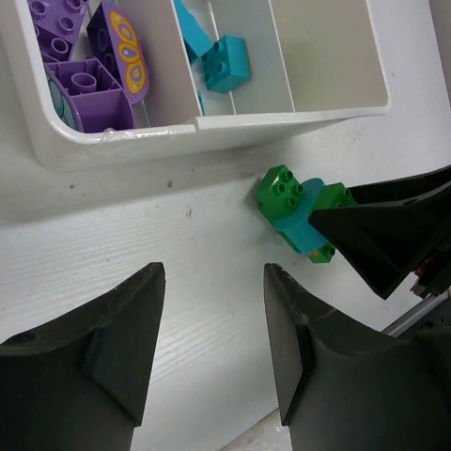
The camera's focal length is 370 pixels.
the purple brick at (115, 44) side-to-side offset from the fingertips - Left by 65mm
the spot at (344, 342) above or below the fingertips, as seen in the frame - Below
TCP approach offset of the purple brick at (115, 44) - 145mm
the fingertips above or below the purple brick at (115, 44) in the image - Below
